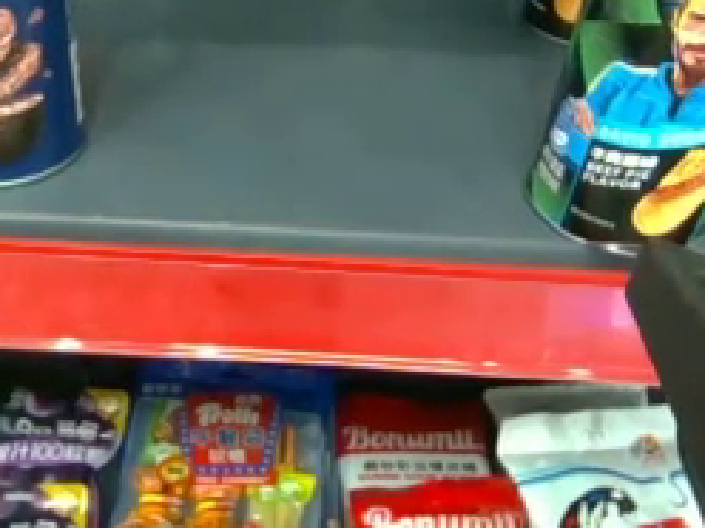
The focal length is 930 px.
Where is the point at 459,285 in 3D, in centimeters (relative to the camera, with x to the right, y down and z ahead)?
(3.4, 0.8, 32.9)

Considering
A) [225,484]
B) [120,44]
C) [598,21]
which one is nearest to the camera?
[598,21]

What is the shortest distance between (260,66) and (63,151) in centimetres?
11.1

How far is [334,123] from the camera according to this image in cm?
38.8

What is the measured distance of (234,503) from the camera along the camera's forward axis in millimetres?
669

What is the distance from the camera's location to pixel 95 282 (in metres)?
0.320

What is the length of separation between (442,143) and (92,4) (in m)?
0.194

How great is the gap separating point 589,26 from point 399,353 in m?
0.124

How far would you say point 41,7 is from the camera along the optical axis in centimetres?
30.6

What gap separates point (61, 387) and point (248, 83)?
16.94 inches

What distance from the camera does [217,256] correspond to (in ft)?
1.056

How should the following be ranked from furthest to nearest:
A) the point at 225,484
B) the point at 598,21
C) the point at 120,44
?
the point at 225,484 → the point at 120,44 → the point at 598,21

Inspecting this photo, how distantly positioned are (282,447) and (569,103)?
0.444 meters

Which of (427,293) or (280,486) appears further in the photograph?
(280,486)

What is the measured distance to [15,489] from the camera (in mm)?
673

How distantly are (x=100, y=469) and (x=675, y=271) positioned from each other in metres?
0.628

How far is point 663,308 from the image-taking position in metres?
0.128

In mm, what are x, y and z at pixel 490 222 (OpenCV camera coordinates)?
(47, -14, 346)

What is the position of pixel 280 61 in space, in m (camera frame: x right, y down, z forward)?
(-0.035, -0.090, 0.423)

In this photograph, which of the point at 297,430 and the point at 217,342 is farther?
the point at 297,430

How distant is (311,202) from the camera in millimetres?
344

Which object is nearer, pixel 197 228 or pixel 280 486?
pixel 197 228

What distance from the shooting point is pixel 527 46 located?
1.484ft
